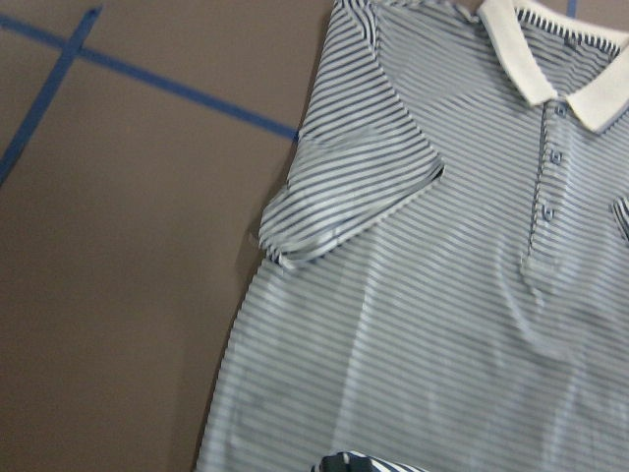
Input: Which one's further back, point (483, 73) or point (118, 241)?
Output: Point (483, 73)
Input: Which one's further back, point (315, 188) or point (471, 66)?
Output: Point (471, 66)
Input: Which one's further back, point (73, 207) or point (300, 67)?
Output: Point (300, 67)
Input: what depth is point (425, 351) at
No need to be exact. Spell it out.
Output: Thirty-three centimetres
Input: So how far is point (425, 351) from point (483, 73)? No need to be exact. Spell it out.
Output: Twenty-six centimetres
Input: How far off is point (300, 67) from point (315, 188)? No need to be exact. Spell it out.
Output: Eleven centimetres
